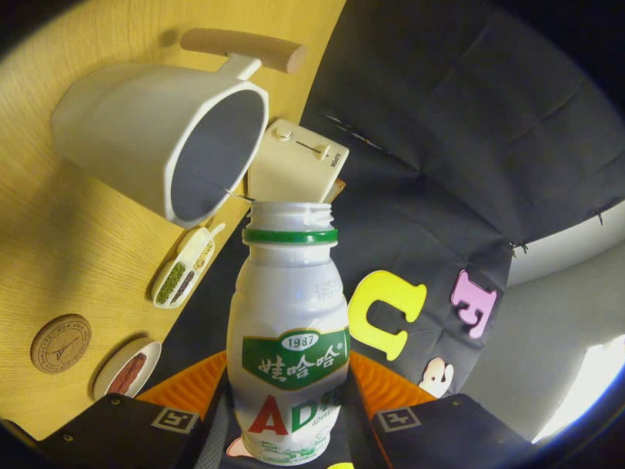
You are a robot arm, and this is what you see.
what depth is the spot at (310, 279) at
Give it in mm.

91 mm.

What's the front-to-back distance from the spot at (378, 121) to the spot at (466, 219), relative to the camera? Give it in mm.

179 mm.

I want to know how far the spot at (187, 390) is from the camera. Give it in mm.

79 mm.

